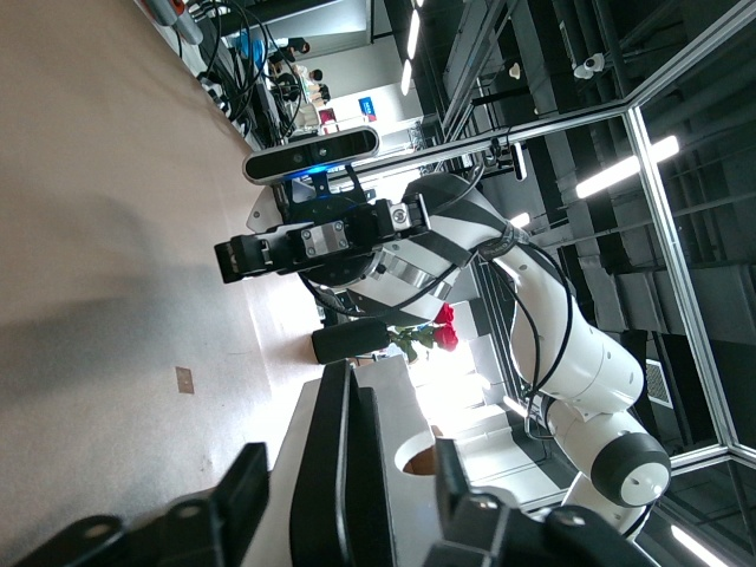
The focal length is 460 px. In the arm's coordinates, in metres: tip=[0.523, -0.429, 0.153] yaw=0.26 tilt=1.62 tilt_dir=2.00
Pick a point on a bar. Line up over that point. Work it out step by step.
Bar: pixel (337, 509)
Spot straight below the gripper: (326, 469)
Error right in the image ≈ 0.009 m
Error up in the image ≈ -0.018 m
Image right, in the arm's axes = (cos(yaw), sin(yaw)) = (cos(0.26), sin(0.26)) = (0.966, 0.257)
Image up, in the arm's axes = (-sin(yaw), cos(yaw)) = (-0.257, 0.966)
Move = error right × image right + error up × image up = 0.009 × (0.966, 0.257) + (-0.018) × (-0.257, 0.966) = (0.013, -0.015) m
Goal = tip + move = (0.523, -0.429) + (0.013, -0.015) = (0.536, -0.444) m
Length of the move = √(0.013² + (-0.015)²) = 0.01985 m
Lined up before the move (within 0.02 m)? 0.01985 < 0.02, so yes
